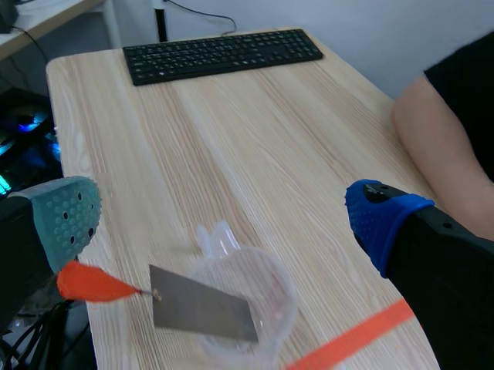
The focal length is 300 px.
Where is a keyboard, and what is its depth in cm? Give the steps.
Position in the image: (224, 52)
Edge pixels: (127, 67), (313, 43)
Size in pixels = sqrt((313 - 127)**2 + (67 - 43)**2) = 188 px
Physical size ~ 40.7 cm
Distance = focal length * physical size / size in pixels = 300 * 40.7 / 188 = 64.9 cm
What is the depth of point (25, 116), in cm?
83.0
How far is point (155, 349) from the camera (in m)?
0.29
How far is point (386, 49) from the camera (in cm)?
71.1
